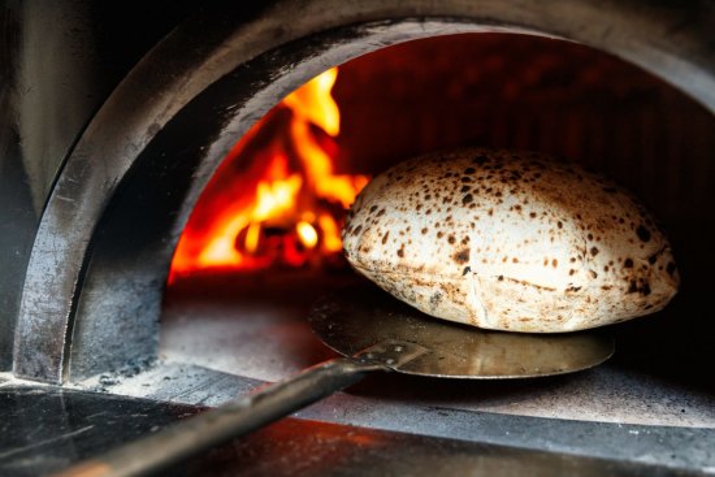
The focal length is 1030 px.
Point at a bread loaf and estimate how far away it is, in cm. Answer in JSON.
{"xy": [510, 243], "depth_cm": 68.7}
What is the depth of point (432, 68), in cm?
102.6
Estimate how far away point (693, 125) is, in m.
0.947
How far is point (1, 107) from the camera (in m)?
0.740
